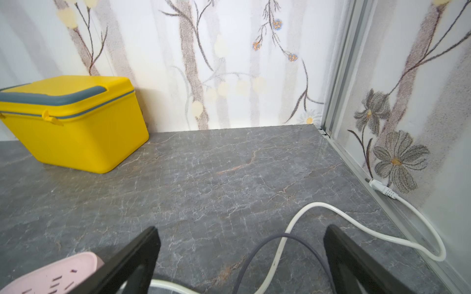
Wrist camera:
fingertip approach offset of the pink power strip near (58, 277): 1.4 in
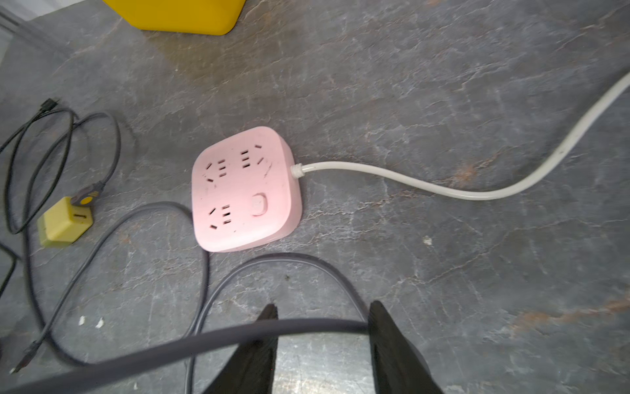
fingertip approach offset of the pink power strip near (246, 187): 4.3 in
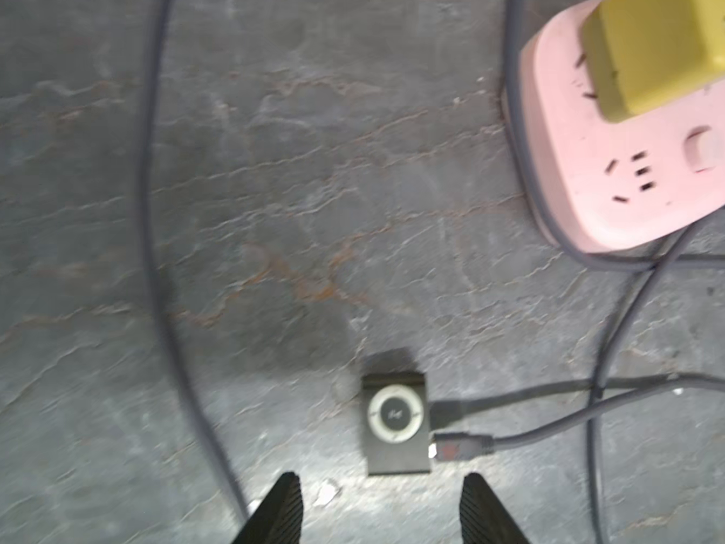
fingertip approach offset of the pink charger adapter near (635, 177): 3.6 in
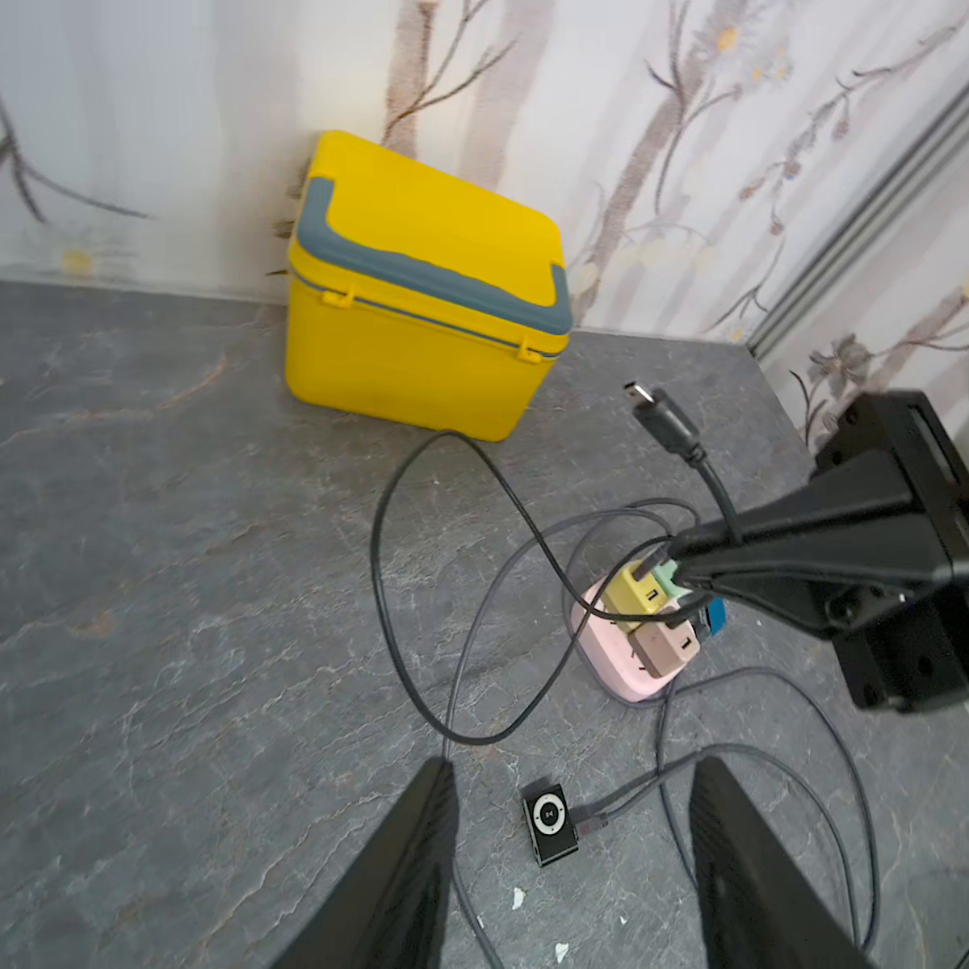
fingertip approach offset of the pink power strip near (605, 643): 11.0 in
